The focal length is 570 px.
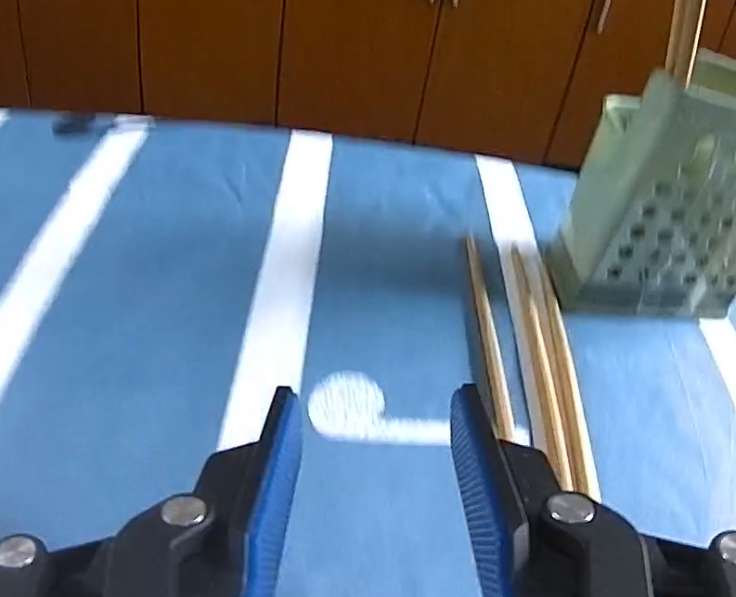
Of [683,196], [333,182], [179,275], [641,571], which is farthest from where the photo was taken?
[333,182]

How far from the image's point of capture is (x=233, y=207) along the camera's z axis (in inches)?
13.01

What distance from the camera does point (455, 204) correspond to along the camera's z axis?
14.36 inches

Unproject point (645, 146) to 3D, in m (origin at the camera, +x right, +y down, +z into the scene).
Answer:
(0.127, -0.068, 0.231)

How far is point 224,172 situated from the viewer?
1.160 ft

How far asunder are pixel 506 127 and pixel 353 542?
146.7 cm

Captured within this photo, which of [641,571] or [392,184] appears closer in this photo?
[641,571]

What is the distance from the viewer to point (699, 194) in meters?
0.25

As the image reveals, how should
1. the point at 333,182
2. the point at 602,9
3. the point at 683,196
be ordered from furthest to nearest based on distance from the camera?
the point at 602,9 > the point at 333,182 > the point at 683,196

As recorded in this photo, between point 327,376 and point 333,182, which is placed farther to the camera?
point 333,182

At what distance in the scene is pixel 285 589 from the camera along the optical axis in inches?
7.25

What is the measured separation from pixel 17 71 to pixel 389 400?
1666 mm

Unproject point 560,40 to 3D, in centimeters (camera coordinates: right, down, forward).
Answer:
(49.6, -66.1, 130.2)

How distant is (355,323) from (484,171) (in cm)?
18.0

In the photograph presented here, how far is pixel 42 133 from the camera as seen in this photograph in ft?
1.19

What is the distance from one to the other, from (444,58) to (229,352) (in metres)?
1.30

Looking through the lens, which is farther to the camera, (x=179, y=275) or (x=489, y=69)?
(x=489, y=69)

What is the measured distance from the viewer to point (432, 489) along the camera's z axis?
0.727 feet

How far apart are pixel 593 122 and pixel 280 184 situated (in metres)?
1.38

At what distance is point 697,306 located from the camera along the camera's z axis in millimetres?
312

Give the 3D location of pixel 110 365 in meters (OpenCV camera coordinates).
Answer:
(-0.117, 0.032, 0.240)

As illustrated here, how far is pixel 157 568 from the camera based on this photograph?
6.4 centimetres

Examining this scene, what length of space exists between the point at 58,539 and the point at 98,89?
60.79 inches
